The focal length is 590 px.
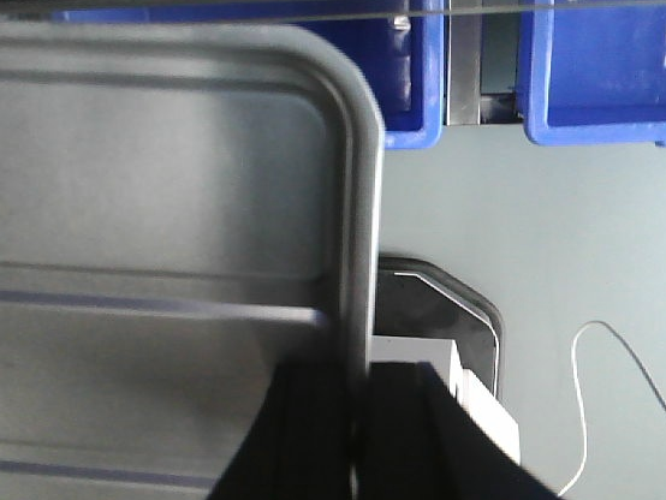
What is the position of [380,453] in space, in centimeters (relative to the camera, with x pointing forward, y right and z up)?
(9.0, 0.7, -3.1)

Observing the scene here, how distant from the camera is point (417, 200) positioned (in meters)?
1.025

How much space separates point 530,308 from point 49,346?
95.8 cm

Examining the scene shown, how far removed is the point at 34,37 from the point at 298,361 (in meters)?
0.078

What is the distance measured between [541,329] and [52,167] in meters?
0.987

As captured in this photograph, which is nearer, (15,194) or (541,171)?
(15,194)

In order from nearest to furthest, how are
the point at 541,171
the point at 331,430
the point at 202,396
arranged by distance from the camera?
the point at 331,430, the point at 202,396, the point at 541,171

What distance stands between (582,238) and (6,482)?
0.924m

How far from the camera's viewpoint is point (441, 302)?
1.016 meters

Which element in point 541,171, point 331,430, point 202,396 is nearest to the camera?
point 331,430

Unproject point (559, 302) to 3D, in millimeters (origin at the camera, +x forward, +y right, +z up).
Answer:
(983, 376, -87)

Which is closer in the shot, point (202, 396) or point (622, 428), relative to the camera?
point (202, 396)

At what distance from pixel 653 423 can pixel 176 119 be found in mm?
1102

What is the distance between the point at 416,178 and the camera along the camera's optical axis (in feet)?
3.356

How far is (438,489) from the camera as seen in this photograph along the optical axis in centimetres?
8.3

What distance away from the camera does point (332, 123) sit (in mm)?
110

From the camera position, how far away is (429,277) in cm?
103.5

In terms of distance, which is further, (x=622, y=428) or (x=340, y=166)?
(x=622, y=428)

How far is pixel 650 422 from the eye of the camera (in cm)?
99.9

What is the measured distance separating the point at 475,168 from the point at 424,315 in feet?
0.878

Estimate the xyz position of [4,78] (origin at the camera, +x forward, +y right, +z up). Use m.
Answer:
(0.115, -0.062, 0.033)

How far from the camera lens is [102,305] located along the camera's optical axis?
123 millimetres

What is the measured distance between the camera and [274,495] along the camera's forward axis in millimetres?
79
